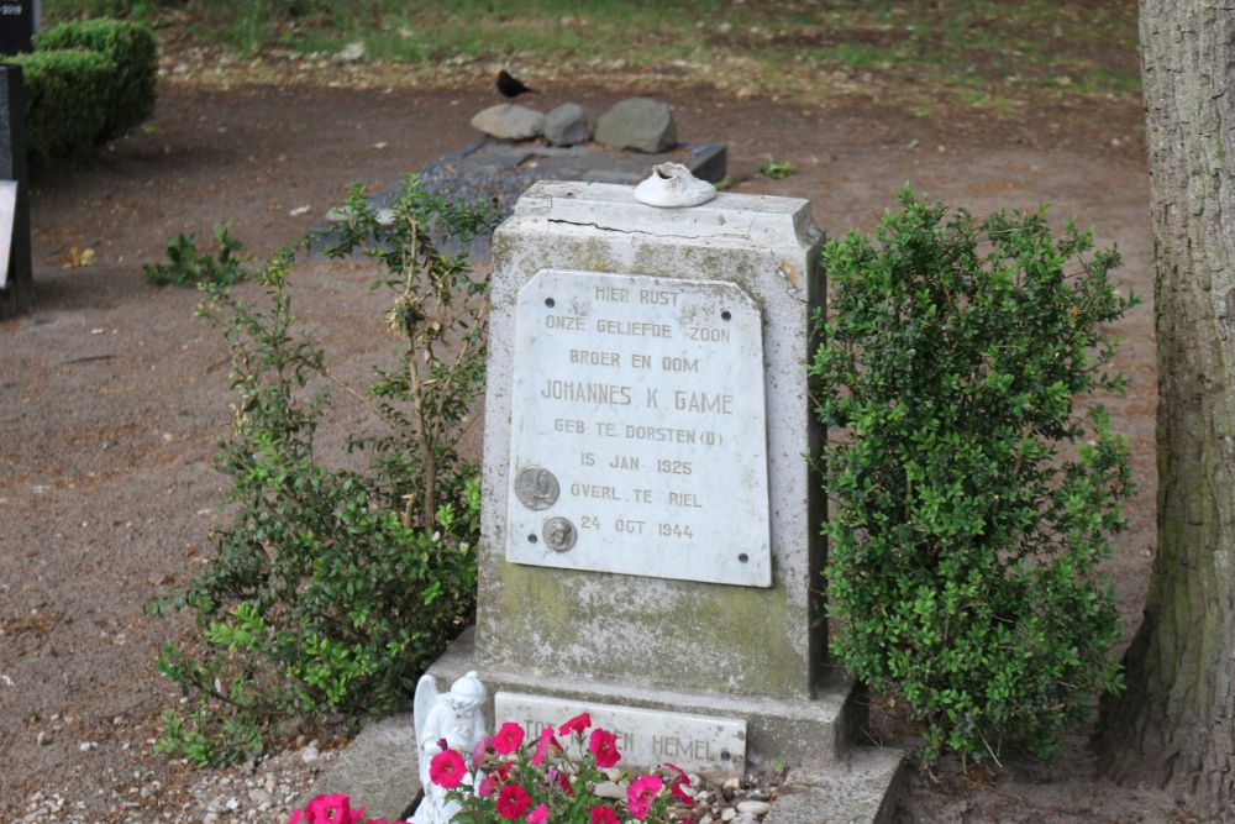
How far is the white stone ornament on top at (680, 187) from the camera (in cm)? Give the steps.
Opposite edges: (633, 190), (717, 190)
Real size ≈ 19.4 cm
Size in pixels = 717 - 633 = 84 px
Focal length ≈ 1530 px
Depth = focal length · real size / size in pixels = 1530 · 19.4 / 84 = 353.4 cm
